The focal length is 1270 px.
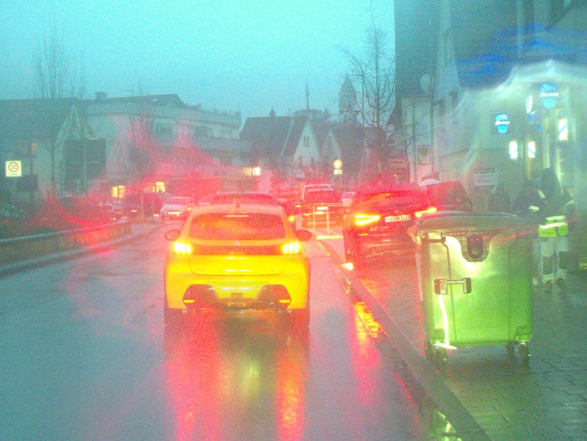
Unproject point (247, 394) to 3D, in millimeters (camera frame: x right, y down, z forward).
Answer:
(-503, 1911, 14073)

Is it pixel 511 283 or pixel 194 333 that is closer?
pixel 511 283

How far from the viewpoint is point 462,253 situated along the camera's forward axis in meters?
10.6

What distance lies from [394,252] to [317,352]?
11.6m

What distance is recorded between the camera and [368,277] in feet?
77.6

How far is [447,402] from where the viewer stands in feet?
31.1

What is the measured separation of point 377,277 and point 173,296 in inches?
373

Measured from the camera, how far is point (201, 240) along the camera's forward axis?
567 inches

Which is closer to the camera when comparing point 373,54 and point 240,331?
point 240,331

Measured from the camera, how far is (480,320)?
35.0 ft

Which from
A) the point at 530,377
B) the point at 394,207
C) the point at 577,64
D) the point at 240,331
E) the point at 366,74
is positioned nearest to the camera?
the point at 530,377

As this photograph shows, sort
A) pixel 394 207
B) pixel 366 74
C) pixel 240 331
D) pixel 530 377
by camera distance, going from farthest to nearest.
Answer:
pixel 366 74 → pixel 394 207 → pixel 240 331 → pixel 530 377

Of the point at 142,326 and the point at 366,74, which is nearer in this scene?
the point at 142,326

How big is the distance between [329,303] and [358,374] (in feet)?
9.92

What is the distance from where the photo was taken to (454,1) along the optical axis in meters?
48.1

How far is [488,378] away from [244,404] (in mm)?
4118

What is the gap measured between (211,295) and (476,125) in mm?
30455

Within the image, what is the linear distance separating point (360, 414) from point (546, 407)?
137cm

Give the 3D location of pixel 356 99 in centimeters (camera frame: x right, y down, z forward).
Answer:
(152, -288, 3048)

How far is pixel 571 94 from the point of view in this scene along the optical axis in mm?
23412

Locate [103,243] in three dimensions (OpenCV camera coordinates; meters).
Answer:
(-5.71, 0.69, 38.13)

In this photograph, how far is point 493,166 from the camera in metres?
43.3

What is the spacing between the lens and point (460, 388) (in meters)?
10.2
